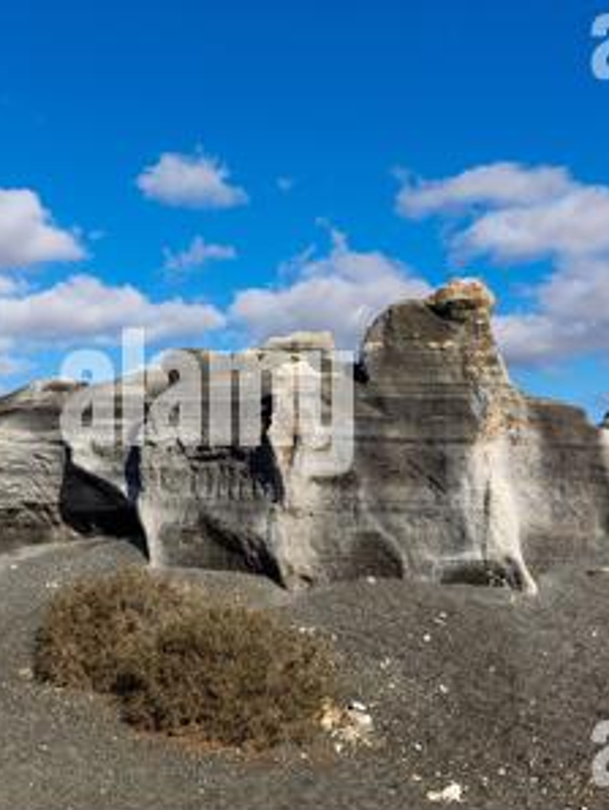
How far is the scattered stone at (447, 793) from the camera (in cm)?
930.5
